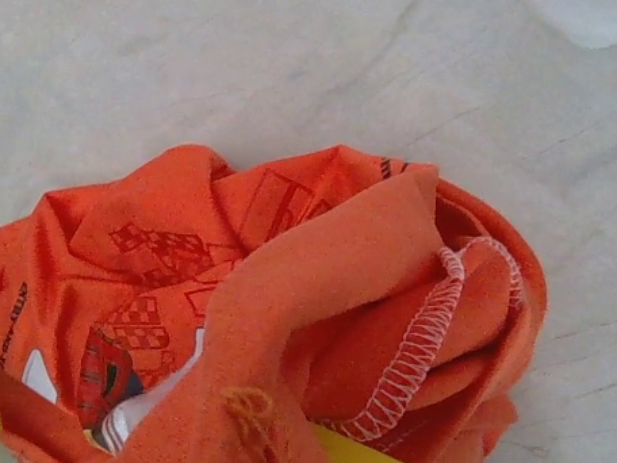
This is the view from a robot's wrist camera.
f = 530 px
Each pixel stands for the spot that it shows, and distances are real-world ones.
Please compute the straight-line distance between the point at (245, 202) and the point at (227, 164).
2.5 inches

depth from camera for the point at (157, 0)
Depth: 13.6 inches.

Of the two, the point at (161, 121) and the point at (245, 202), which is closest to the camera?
That's the point at (245, 202).

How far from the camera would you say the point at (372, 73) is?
11.7 inches from the camera.

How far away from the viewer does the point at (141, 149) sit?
Estimated at 13.2 inches.

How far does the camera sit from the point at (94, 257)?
Looks like 12.1 inches.

